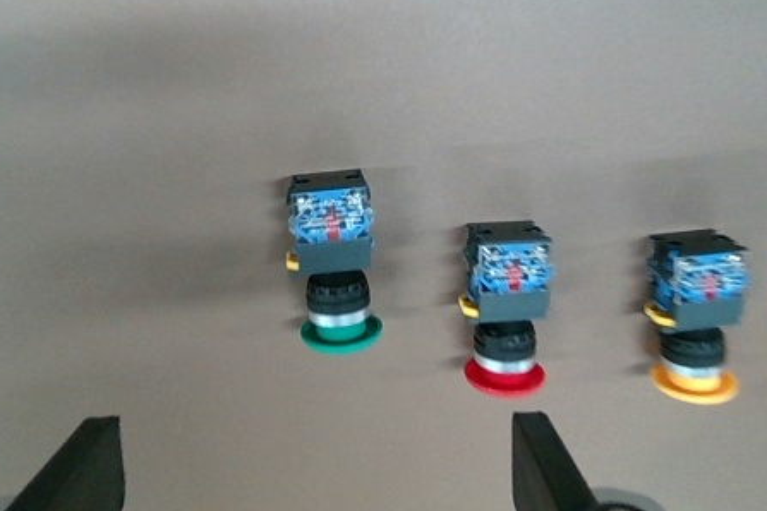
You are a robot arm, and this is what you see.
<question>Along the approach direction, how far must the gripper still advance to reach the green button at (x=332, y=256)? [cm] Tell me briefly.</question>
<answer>The approach-axis offset between the TCP and the green button at (x=332, y=256) is 12.1 cm.</answer>
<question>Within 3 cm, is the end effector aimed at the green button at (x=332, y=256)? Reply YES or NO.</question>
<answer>YES</answer>
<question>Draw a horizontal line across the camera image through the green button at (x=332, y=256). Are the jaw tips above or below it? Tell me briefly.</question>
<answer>In the camera image, the jaw tips are below the green button at (x=332, y=256).</answer>
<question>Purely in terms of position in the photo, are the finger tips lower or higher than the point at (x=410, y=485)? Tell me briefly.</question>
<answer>The finger tips are higher in the photo.</answer>
